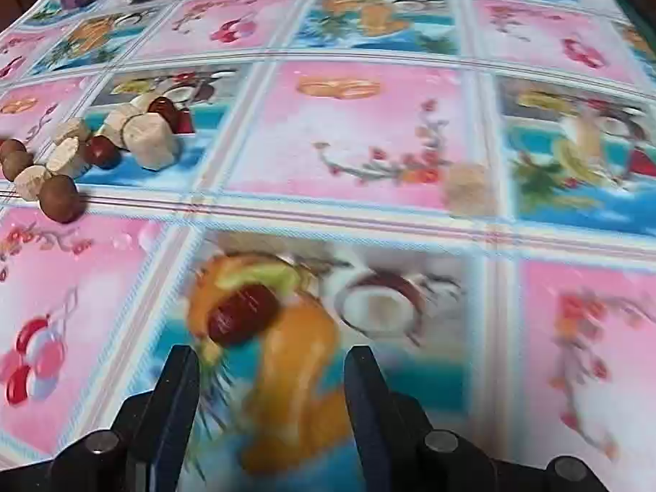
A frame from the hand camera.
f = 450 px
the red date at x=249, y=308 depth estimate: 7 in
